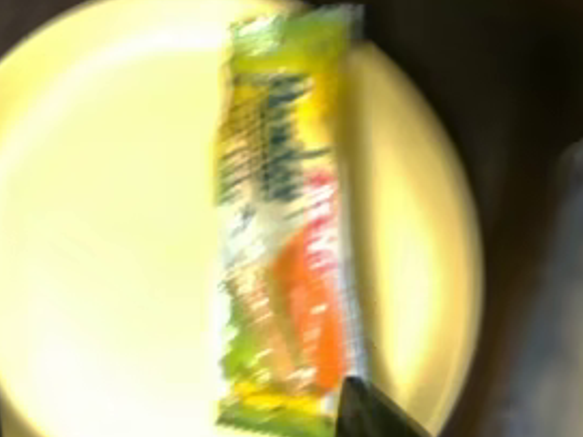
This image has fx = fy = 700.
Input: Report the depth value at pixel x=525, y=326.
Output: 22.7 cm.
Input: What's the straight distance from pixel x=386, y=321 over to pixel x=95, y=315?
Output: 9.9 cm.
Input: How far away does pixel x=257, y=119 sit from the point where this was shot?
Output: 22.5 cm.
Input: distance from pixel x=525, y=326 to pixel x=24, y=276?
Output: 16.7 cm.
